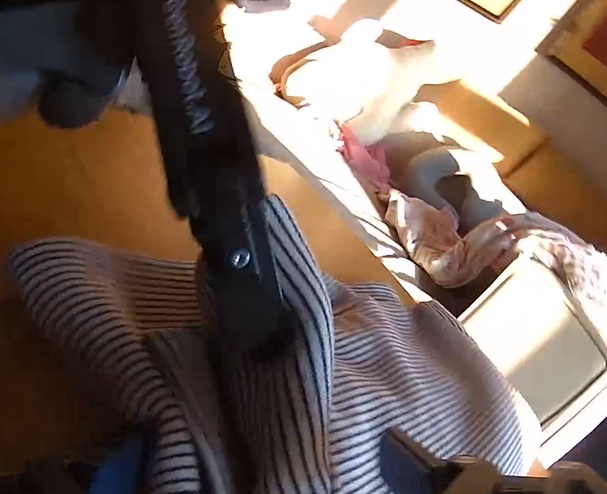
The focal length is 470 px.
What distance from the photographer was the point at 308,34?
1836mm

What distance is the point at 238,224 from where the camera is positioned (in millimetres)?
114

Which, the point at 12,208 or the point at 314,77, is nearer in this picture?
the point at 12,208

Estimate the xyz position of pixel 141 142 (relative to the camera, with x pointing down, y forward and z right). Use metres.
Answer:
(-0.085, 0.352, -0.124)

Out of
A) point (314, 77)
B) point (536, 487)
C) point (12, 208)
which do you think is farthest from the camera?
point (314, 77)

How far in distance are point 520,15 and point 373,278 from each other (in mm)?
1641

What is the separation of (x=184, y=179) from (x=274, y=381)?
0.064 metres

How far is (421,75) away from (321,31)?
0.712 m

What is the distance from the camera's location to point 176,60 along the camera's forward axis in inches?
3.90

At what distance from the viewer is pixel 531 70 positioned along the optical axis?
5.035 feet

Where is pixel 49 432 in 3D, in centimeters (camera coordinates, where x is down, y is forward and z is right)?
(5.6, 12.6, -8.0)

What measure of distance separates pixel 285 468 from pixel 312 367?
31mm

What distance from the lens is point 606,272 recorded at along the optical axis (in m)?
0.736

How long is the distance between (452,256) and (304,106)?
81.8cm

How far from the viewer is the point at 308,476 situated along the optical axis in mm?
126

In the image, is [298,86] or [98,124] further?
[298,86]

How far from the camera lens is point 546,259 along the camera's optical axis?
765 millimetres

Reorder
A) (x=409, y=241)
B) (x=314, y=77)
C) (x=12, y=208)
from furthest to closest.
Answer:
(x=314, y=77) → (x=409, y=241) → (x=12, y=208)

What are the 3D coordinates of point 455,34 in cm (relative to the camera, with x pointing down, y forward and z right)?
(-86.7, 170.9, 61.4)

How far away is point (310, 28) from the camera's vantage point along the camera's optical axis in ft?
6.242

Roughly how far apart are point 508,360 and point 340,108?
1.021m

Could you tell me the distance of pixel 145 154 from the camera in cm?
34.0

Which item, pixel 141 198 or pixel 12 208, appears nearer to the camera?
pixel 12 208
